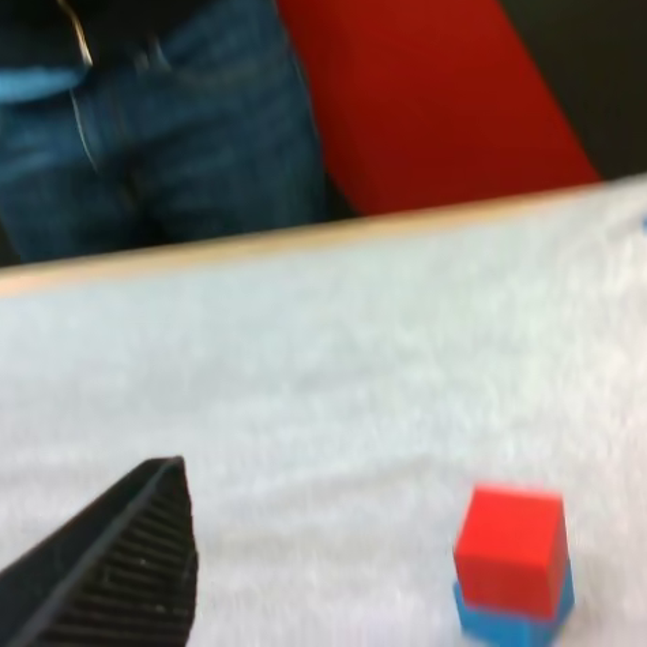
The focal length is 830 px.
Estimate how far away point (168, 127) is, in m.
0.787
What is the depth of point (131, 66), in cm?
75.5
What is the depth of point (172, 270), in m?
0.756
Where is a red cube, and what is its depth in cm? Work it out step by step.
Position in the image: (512, 550)
Edges: (500, 610), (524, 491)
Size in the image = √((524 − 500)² + (610 − 491)²) = 121 px
True size ≈ 5.2 cm
Distance from the camera = focal length × true size / size in the image = 830 × 5.2 / 121 = 35.7 cm
